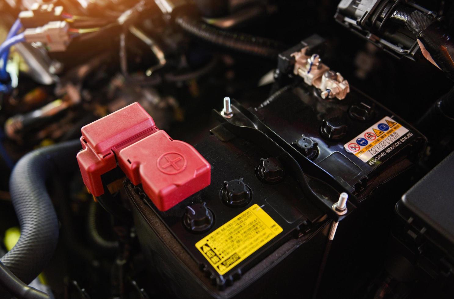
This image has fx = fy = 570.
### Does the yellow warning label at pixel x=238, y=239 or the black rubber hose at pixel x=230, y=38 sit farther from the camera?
the black rubber hose

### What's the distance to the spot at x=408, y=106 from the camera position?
about 69.8 cm

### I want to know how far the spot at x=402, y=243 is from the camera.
about 50.0 cm

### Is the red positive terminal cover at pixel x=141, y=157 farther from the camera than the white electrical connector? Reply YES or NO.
NO

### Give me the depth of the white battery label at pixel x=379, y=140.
about 52.2 cm

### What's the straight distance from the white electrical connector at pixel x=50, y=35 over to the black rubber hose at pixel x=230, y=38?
about 20.9 cm

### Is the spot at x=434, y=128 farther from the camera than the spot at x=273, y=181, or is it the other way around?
the spot at x=434, y=128

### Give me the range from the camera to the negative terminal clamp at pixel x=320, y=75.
about 56.4 cm

